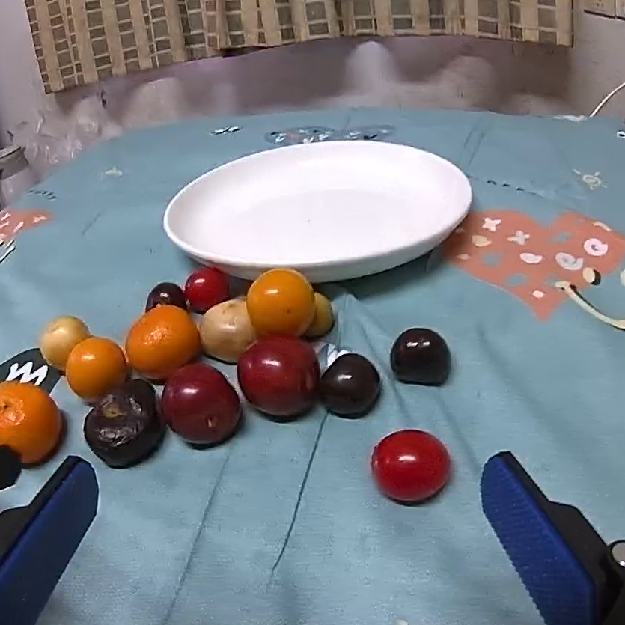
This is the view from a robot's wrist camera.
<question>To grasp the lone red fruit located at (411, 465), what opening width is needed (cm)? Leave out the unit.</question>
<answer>3.2</answer>
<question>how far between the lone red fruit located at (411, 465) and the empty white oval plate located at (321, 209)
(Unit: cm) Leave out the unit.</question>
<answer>27.6</answer>
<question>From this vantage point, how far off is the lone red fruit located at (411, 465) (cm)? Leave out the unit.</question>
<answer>17.7</answer>
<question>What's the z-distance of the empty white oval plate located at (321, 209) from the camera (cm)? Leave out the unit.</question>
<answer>40.0</answer>
